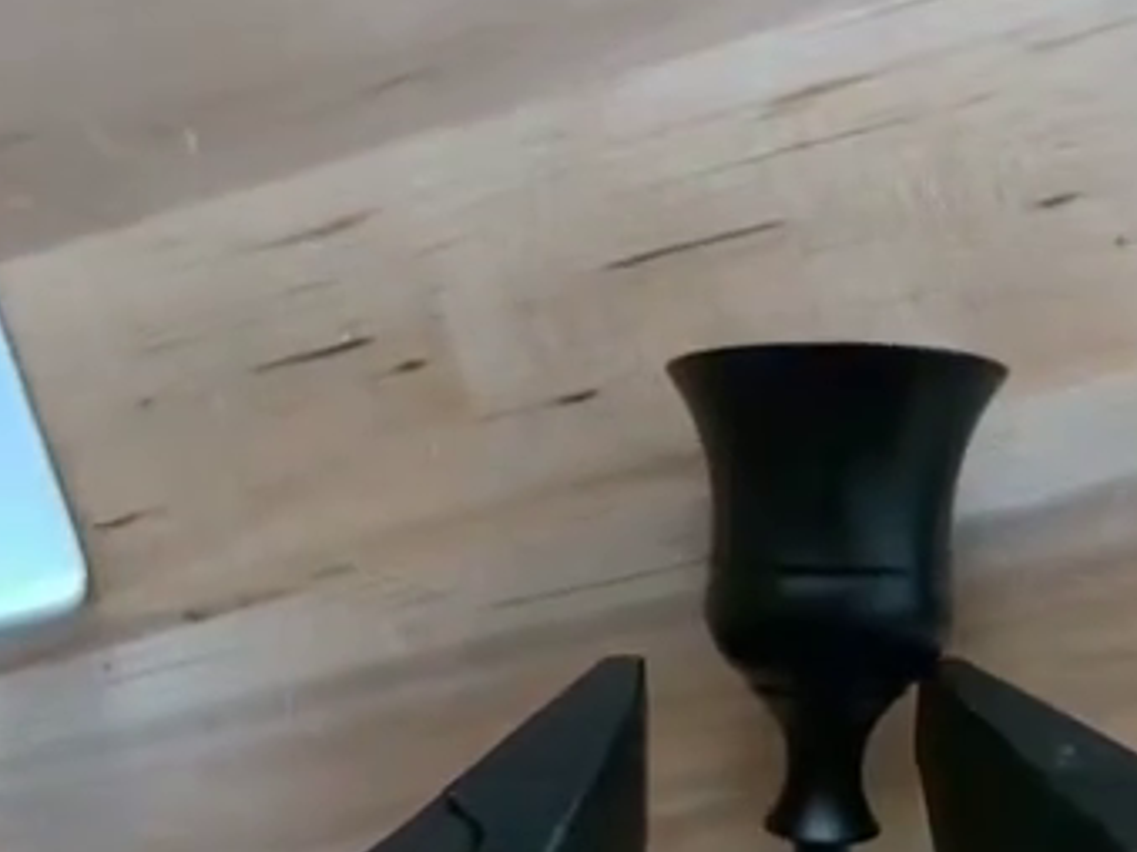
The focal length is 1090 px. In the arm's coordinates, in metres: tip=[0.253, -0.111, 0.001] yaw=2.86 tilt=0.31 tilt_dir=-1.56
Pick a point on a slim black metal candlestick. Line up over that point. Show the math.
Slim black metal candlestick: pixel (836, 420)
Going straight down, the gripper lands at: (804, 698)
Gap right in the image ≈ 0.003 m
Gap up in the image ≈ 0.027 m
Image right, in the arm's axes = (cos(yaw), sin(yaw)) = (cos(2.86), sin(2.86)) = (-0.961, 0.278)
Image up, in the arm's axes = (-sin(yaw), cos(yaw)) = (-0.278, -0.961)
Move = gap right * image right + gap up * image up = 0.003 * (-0.961, 0.278) + 0.027 * (-0.278, -0.961) = (-0.010, -0.025) m
Goal = tip + move = (0.253, -0.111) + (-0.010, -0.025) = (0.243, -0.136) m
Length of the move = sqrt((-0.010)^2 + (-0.025)^2) = 0.027 m
Lined up already (within 0.02 m)? 0.027 >= 0.02, so no
